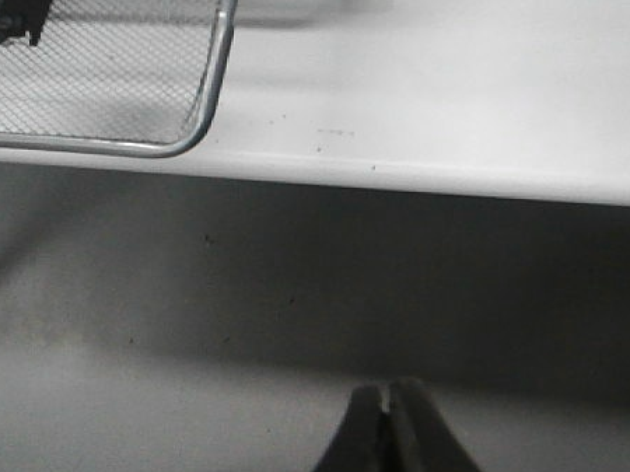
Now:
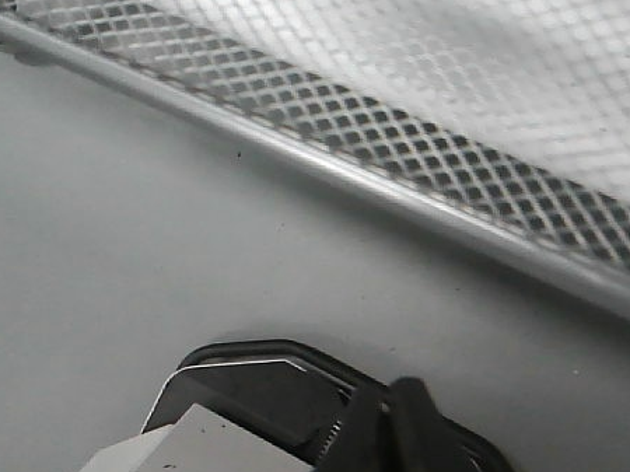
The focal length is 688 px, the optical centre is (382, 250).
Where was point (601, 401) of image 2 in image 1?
[496, 450]
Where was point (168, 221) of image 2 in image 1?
[77, 421]
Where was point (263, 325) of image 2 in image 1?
out of view
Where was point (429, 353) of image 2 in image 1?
hidden
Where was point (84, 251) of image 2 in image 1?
out of view
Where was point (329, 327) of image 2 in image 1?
[245, 468]
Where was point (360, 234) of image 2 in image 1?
[251, 375]
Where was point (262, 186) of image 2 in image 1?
[155, 362]
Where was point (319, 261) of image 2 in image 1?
[221, 410]
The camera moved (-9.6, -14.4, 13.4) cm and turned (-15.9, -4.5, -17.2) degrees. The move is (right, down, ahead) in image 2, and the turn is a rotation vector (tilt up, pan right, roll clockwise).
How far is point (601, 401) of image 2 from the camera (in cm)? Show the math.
Match in image 1: (496, 450)
Lens distortion: small
Without the rotation = (496, 450) rotated by (15.9, 4.5, 17.2) degrees = (511, 289)
Disparity in y = 289 − 401 = -112 px
Pixels from centre = 289 − 250 = 39 px
Depth = (focal length × move down − pixels from centre × move ahead) ÷ disparity = (688 × (-14.4) − 39 × 13.4) ÷ (-112) = (-9907.2 − 522.6) ÷ (-112) = -10429.8 ÷ (-112) = 93.1 cm
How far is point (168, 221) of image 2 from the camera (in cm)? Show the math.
Match in image 1: (77, 421)
Lens distortion: small
Without the rotation = (77, 421) rotated by (15.9, 4.5, 17.2) degrees = (135, 142)
Disparity in y = 142 − 221 = -79 px
Pixels from centre = 142 − 250 = -108 px
Depth = (focal length × move down − pixels from centre × move ahead) ÷ disparity = (688 × (-14.4) − (-108) × 13.4) ÷ (-79) = (-9907.2 − (-1447.2)) ÷ (-79) = -8460 ÷ (-79) = 107.1 cm
